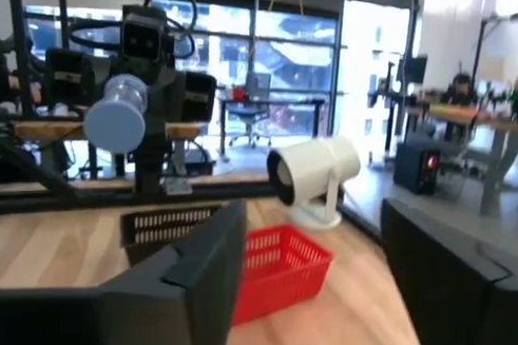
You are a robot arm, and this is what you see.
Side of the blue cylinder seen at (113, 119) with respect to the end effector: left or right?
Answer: Left.
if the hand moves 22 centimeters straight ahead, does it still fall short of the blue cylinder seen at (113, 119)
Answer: Nope.
